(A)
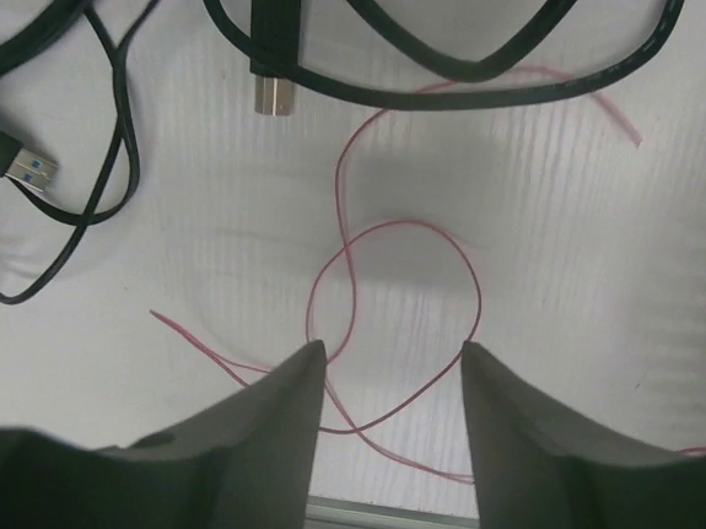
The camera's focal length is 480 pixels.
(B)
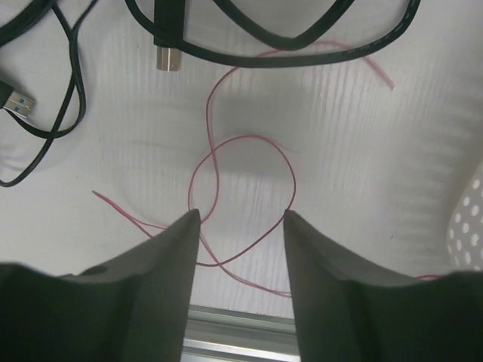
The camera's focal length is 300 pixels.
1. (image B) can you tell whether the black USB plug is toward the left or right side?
Left
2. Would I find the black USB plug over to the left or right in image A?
Left
